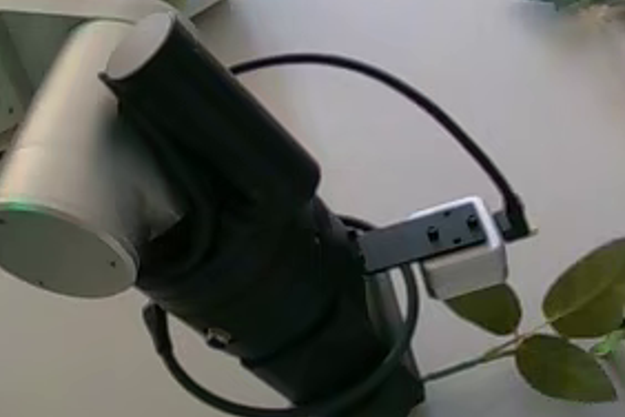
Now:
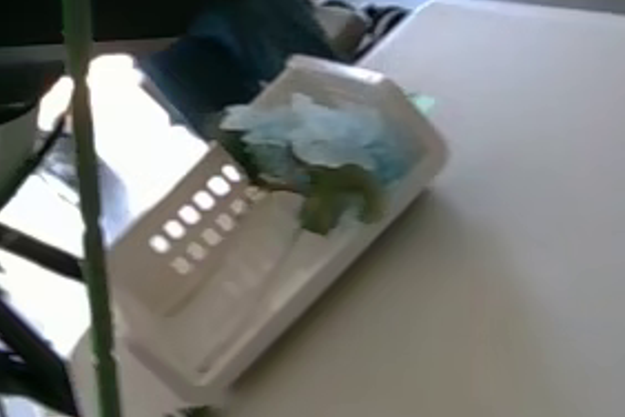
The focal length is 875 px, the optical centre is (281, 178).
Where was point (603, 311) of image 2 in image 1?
[367, 159]
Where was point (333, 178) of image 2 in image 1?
out of view
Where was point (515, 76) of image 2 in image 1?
out of view
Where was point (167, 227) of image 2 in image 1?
out of view
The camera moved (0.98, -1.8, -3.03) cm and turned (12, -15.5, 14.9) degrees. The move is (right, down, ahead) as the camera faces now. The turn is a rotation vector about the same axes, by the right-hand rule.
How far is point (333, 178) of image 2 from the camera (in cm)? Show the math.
Same point in image 1: out of view, so can't triangulate
Depth by eye ≈ 83.3 cm
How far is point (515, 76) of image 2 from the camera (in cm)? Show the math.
Same point in image 1: out of view, so can't triangulate
Depth by eye ≈ 94.8 cm
